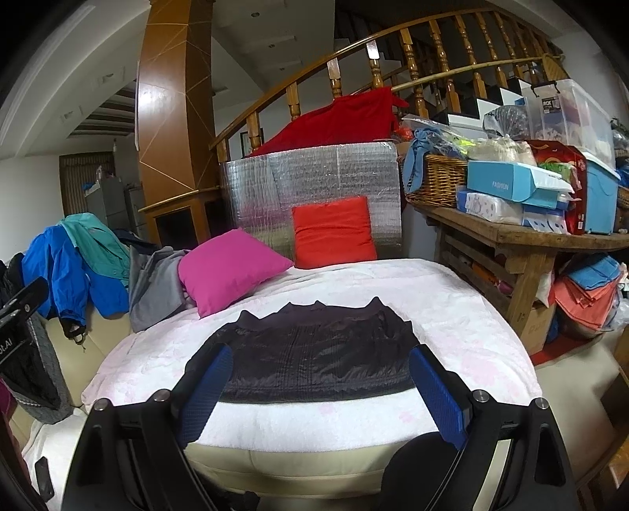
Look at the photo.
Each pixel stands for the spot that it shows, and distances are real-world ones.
<question>Distance between the spot at (x=156, y=113) and the spot at (x=177, y=356) please</question>
<answer>1277 millimetres</answer>
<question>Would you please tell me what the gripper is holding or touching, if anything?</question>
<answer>The gripper's jaws are open and do not appear to be holding anything.</answer>
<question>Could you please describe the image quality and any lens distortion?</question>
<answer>Fairly clear, with wide-angle fisheye distortion and dark corners.</answer>
<question>How far does the pink-white blanket seen at (x=452, y=307) sit from the spot at (x=425, y=188)?</question>
<answer>498 millimetres</answer>
<question>Which is more close to camera, the pink-white blanket seen at (x=452, y=307) or the spot at (x=425, y=188)?</question>
<answer>The pink-white blanket seen at (x=452, y=307)</answer>
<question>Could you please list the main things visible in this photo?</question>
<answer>There is a sofa with a pale cover, two bright cushions, a dark garment, piled clothes, a wooden table with boxes and a basket, and a staircase railing.</answer>
